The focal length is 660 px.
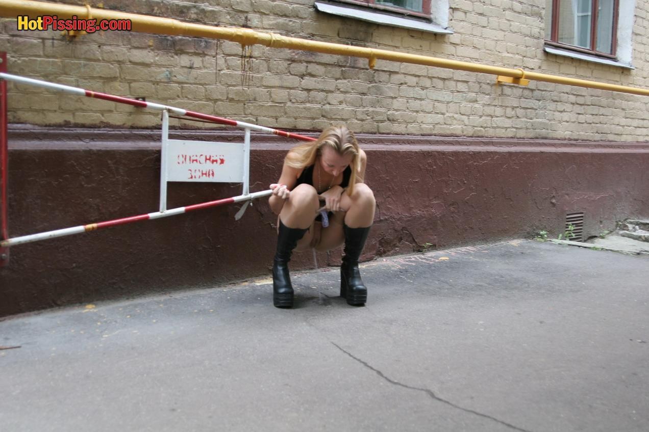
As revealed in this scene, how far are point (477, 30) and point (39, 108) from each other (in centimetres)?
395

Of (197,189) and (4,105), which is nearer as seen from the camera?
(4,105)

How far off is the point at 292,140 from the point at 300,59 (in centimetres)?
60

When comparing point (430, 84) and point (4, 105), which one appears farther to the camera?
point (430, 84)

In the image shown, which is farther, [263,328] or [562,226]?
[562,226]

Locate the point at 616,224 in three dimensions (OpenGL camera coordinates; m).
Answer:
(3.31, -0.10, -7.45)

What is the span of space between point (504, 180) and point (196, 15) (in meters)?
3.28

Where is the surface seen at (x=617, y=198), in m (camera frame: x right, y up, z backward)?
(3.30, 0.19, -7.42)

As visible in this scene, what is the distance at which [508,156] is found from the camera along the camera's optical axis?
20.2 feet

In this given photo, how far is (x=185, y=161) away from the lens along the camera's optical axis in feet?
13.0

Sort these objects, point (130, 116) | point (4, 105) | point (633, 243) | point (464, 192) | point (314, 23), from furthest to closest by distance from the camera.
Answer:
point (633, 243) > point (464, 192) > point (314, 23) > point (130, 116) > point (4, 105)

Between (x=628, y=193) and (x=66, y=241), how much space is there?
6.27 m

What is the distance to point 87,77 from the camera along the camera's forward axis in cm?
385

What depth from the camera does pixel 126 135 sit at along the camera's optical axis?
3.95m

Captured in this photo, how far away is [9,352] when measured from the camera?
3148mm

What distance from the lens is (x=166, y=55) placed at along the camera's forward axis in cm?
412

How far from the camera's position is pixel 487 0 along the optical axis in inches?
238

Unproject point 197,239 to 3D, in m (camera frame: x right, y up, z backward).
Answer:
(-0.81, -0.15, -4.21)

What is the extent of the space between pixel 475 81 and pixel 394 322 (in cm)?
307

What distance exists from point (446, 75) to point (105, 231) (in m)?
3.29

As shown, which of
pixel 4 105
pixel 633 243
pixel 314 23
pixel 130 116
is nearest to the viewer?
pixel 4 105

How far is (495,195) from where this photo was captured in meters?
6.06

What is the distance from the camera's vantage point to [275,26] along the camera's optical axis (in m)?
4.61
